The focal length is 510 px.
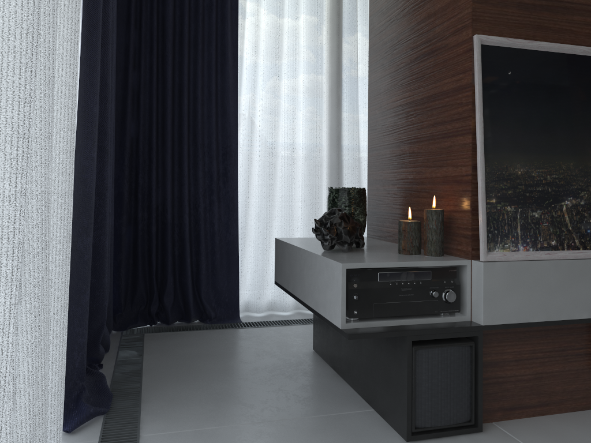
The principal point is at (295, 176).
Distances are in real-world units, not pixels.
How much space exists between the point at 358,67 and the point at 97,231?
1.88 metres

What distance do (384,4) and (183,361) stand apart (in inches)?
68.4

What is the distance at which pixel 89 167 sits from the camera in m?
1.65

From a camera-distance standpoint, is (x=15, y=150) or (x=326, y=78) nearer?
(x=15, y=150)

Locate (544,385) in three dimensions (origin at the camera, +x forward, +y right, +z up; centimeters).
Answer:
(164, 80, -67)

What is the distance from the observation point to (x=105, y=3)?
6.48 feet

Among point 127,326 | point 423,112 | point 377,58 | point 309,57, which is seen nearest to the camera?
point 423,112

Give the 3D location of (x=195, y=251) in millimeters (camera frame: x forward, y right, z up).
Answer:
(2778, -546, -413)

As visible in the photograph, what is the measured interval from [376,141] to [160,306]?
4.77ft

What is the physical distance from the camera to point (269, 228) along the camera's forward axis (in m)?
2.92

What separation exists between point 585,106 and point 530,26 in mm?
324

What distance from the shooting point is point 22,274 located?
3.14 feet

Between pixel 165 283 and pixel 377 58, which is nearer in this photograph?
pixel 377 58

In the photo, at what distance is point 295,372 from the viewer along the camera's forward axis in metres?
2.00

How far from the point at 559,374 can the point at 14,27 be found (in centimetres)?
178

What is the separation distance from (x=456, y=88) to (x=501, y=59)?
162 millimetres

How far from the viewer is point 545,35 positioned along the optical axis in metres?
1.68

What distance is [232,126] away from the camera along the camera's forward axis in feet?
9.22

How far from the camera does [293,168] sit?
9.78 feet

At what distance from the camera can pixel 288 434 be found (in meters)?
1.49

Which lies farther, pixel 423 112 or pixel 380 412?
pixel 423 112

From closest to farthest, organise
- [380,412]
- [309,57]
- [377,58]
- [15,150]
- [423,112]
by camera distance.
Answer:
[15,150], [380,412], [423,112], [377,58], [309,57]

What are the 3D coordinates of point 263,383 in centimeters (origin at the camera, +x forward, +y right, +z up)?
(187, -12, -76)
